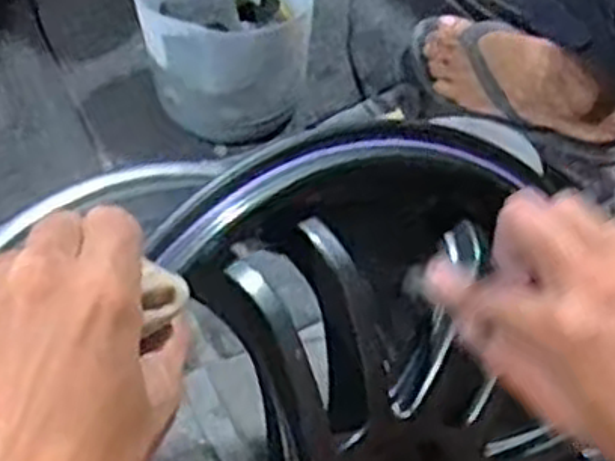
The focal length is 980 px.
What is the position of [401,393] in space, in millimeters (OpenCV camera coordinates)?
(46, 81, 485)

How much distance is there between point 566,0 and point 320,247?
460mm

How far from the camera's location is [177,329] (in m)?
0.374

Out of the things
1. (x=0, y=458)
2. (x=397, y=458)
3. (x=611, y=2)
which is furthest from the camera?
(x=611, y=2)

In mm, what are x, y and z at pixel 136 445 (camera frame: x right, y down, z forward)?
(-56, 70, 316)

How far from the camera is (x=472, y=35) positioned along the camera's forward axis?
1043 mm

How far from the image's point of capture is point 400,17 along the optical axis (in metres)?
1.134

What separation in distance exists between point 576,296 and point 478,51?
0.636 m

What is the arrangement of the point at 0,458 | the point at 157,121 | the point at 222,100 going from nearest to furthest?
the point at 0,458
the point at 222,100
the point at 157,121

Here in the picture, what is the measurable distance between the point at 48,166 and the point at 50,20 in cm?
23.2

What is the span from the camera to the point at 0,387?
301 millimetres

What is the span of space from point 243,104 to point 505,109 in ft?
0.891

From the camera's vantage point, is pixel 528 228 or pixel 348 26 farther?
pixel 348 26

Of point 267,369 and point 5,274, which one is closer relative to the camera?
point 5,274

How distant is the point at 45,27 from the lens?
3.694 ft

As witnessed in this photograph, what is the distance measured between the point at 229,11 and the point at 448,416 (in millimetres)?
603

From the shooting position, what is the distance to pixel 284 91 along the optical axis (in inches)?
38.69

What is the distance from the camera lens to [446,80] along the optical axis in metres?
1.042

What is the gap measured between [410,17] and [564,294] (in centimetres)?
75.6

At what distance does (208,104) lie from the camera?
971mm

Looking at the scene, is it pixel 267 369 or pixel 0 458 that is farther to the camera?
pixel 267 369

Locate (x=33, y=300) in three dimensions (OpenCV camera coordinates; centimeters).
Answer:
(-8.8, 2.2, 31.1)

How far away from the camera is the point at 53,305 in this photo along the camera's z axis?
1.021 feet
